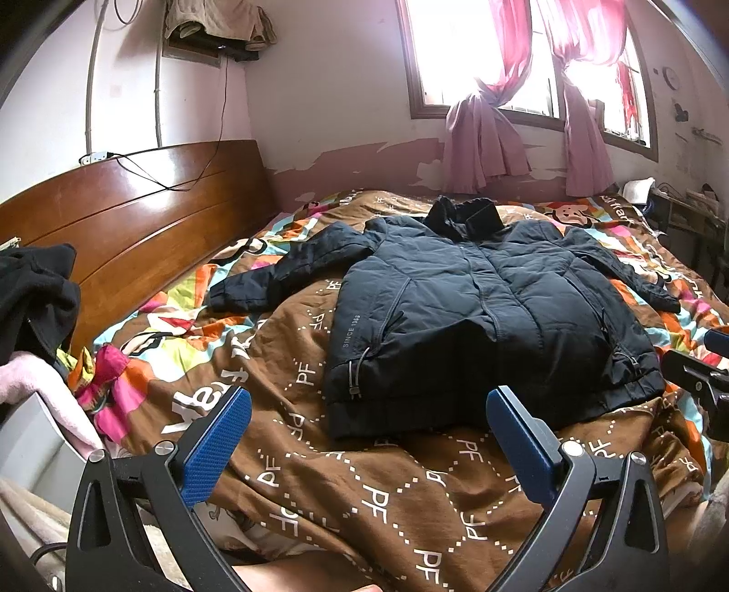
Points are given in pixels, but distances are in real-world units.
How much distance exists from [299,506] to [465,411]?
0.211m

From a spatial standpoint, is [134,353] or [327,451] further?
[134,353]

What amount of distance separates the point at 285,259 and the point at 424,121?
1.100m

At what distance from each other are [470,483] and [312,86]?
1680 millimetres

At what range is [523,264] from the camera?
20.28 inches

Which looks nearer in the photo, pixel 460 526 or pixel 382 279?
pixel 460 526

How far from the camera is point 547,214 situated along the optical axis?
107.4cm

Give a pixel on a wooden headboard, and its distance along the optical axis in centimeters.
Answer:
(137, 214), 59.9 centimeters

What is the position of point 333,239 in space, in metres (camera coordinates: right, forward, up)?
(-0.071, 0.603, 0.149)

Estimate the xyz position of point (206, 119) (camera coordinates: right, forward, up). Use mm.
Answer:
(-721, 905, 846)

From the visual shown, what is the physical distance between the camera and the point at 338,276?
548 millimetres

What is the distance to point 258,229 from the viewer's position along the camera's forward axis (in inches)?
51.06

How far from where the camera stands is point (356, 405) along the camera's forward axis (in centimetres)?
28.6

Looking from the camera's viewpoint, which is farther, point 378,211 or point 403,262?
point 378,211

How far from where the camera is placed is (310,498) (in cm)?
19.3

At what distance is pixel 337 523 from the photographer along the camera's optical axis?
17.9 centimetres

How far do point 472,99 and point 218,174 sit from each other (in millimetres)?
1262

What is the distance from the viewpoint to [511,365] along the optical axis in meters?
0.287

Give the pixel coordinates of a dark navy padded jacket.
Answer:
(479, 310)
